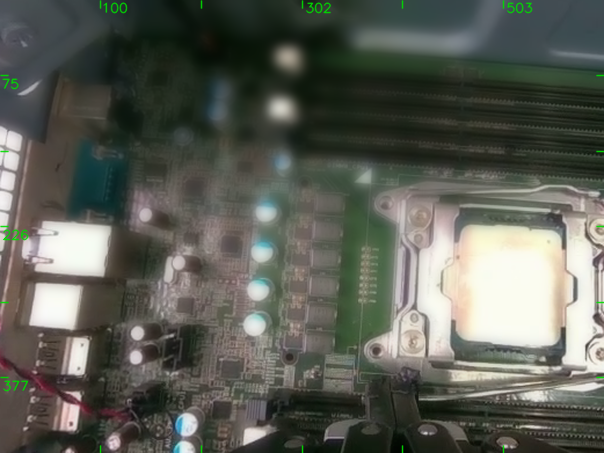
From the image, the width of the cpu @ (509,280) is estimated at 4.7 centimetres.
